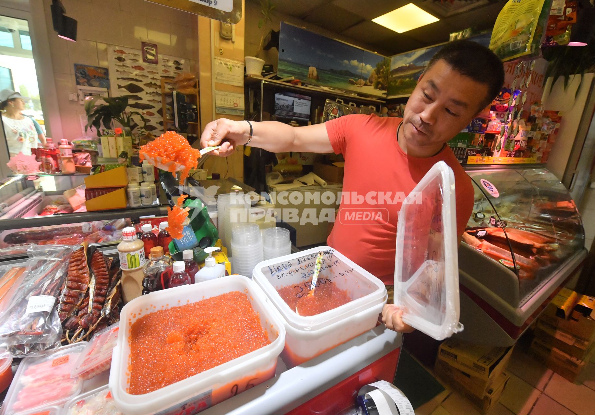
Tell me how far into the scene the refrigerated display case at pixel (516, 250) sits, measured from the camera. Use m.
1.420 meters
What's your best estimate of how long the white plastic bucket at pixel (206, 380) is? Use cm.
32.7 centimeters
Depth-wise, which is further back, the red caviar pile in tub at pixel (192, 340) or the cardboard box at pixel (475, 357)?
the cardboard box
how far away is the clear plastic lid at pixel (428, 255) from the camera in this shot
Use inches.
24.2 inches
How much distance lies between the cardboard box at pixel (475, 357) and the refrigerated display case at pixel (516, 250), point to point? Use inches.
21.3 inches
